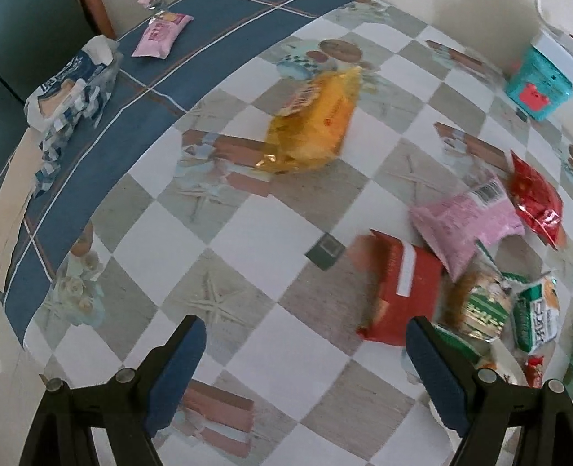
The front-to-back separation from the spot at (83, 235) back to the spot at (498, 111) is 3 cm.
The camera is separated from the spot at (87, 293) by 19 cm.
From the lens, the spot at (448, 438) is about 15 cm away.
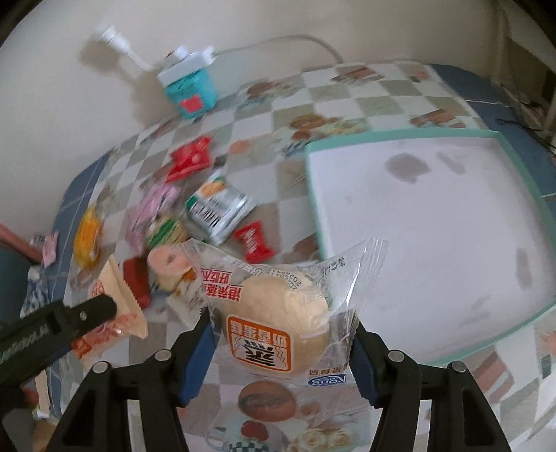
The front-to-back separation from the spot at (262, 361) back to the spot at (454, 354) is 4 cm.
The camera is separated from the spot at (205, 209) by 23 cm.
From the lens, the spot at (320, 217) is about 20 cm away.
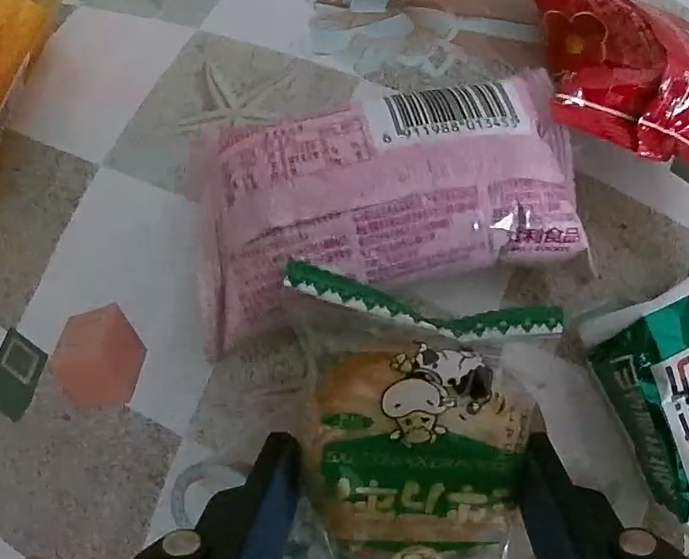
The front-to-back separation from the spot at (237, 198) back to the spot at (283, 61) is 4 cm.
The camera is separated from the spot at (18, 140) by 16 cm.
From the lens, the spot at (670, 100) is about 12 cm away.
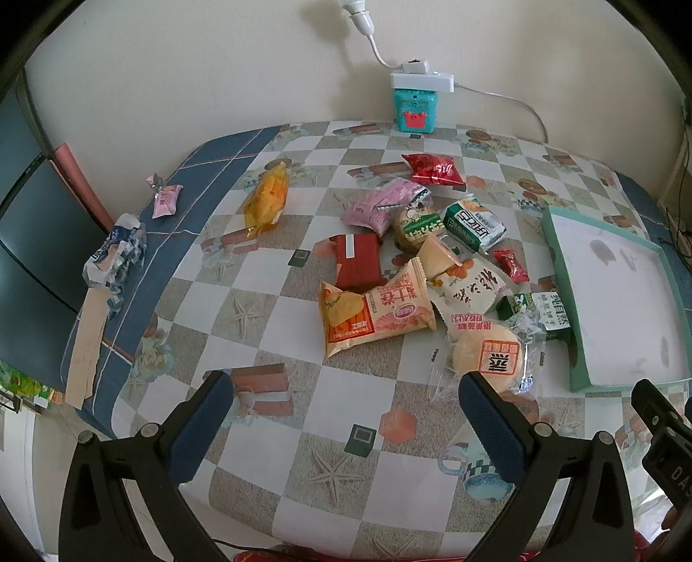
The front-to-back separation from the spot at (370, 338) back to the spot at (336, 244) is 5 cm.
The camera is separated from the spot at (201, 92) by 46 cm.
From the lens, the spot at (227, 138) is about 56 cm away.
